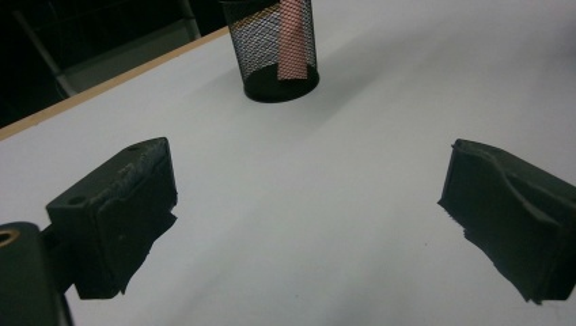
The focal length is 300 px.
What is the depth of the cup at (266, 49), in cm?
29.2
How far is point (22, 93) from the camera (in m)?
1.281
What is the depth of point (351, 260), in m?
0.158
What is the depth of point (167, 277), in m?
0.166
